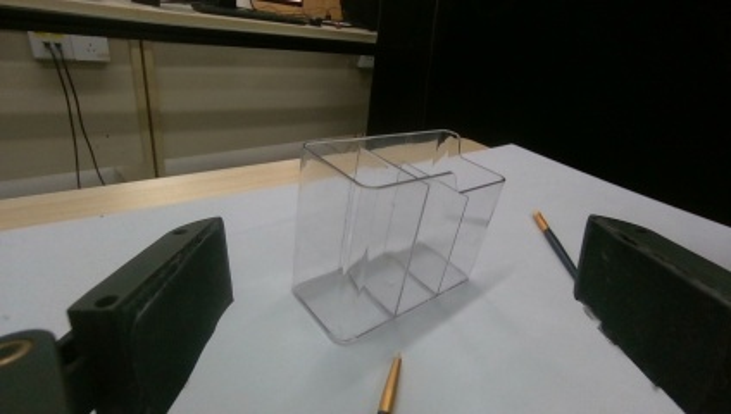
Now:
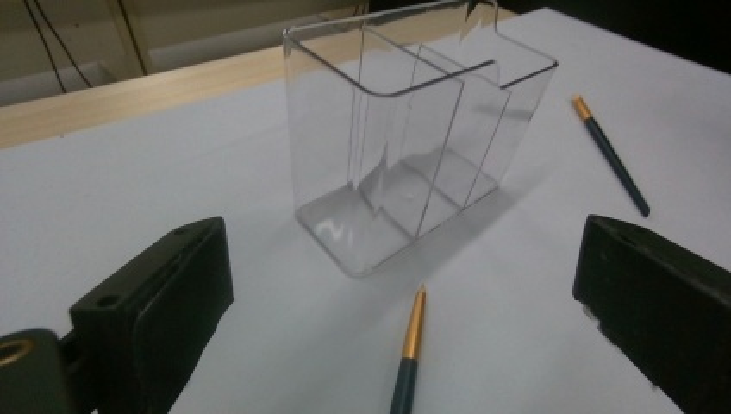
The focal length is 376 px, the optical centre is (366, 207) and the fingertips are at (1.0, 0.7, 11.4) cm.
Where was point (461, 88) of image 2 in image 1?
[427, 189]
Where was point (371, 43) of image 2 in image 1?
[365, 160]
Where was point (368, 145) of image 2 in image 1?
[357, 232]
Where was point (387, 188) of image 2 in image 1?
[370, 272]
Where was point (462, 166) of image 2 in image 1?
[433, 258]
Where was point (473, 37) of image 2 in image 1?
[442, 161]
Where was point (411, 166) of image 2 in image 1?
[390, 255]
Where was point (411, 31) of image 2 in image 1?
[396, 155]
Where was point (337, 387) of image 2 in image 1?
out of view
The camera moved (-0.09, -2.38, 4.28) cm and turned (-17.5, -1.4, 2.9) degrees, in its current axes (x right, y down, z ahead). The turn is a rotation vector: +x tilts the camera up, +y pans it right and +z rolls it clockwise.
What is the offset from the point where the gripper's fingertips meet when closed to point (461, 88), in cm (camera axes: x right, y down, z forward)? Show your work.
In image 1: (427, 189)
Lens distortion: small
Corrected for the turn = (427, 189) rotated by (17.5, 1.4, -2.9) degrees = (437, 64)
Disparity in x = 437 - 461 = -24 px
Pixels from centre = 437 - 366 = 71 px
Depth = (focal length * move right - pixels from centre * move ahead) / disparity = (376 * (-0.09) - 71 * 4.28) / (-24) = (-33.84 - 303.88) / (-24) = -337.72 / (-24) = 14.1 cm
Right of the camera = (x - centre x) * depth / focal length = (461 - 366) * 14.1 / 376 = 3.6 cm
Down from the camera = (y - centre y) * depth / focal length = (88 - 207) * 14.1 / 376 = -4.5 cm
From the fingertips = (right, down, depth) - fingertips = (3.6, -4.5, 14.1) - (1.0, 0.7, 11.4) = (2.6, -5.2, 2.7) cm
Is that point where the fingertips would close? no
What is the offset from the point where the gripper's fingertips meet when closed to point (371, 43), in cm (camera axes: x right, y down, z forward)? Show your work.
In image 1: (365, 160)
Lens distortion: small, but there's too little parallax to triangulate reliably
Depth ~ 16.8 cm
Right of the camera = (x - centre x) * depth / focal length = (371 - 366) * 16.8 / 376 = 0.2 cm
Down from the camera = (y - centre y) * depth / focal length = (43 - 207) * 16.8 / 376 = -7.3 cm
From the fingertips = (right, down, depth) - fingertips = (0.2, -7.3, 16.8) - (1.0, 0.7, 11.4) = (-0.8, -8.0, 5.4) cm
Is that point where the fingertips would close? no
